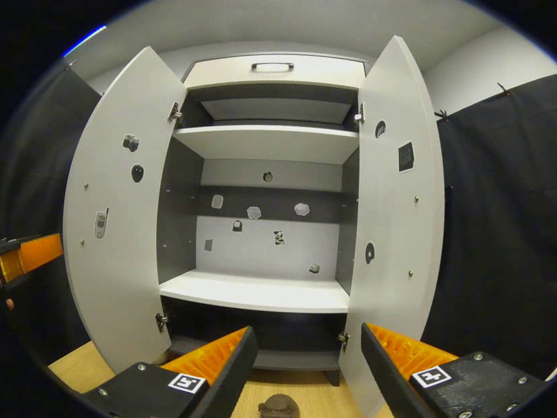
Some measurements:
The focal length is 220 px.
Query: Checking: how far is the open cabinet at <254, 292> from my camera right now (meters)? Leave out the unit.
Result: 0.527
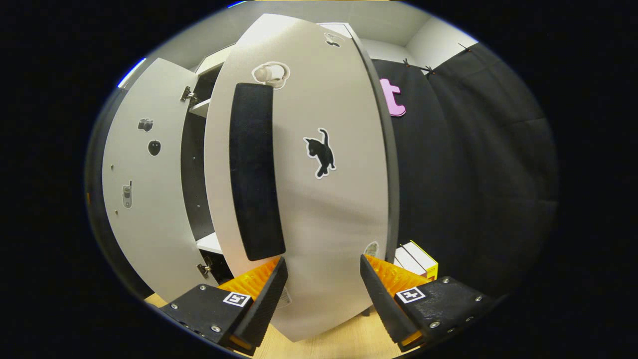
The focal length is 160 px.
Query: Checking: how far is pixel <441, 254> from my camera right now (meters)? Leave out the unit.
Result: 0.703
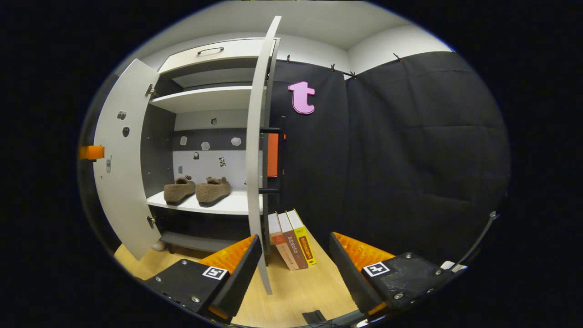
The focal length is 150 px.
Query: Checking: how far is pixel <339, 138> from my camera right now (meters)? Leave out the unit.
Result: 0.993
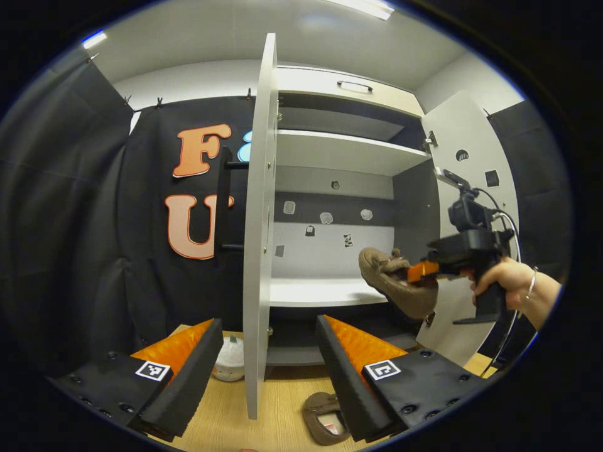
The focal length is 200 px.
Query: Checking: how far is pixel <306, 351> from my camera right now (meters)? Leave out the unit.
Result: 0.473
